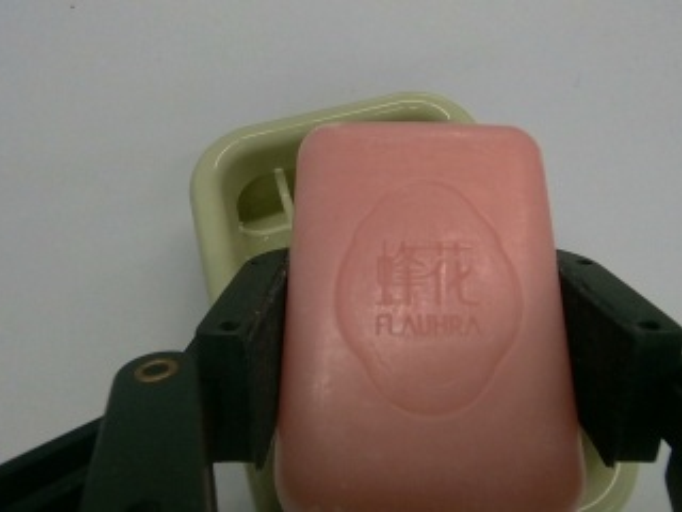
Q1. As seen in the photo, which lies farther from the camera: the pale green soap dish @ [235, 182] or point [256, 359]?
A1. the pale green soap dish @ [235, 182]

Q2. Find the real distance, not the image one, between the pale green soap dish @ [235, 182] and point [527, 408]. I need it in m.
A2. about 0.098 m

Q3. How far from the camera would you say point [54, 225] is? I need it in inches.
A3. about 6.2 in

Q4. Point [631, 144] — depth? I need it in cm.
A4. about 17.1 cm

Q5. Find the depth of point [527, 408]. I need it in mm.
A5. about 71 mm

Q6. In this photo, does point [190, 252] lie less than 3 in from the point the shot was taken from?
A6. no

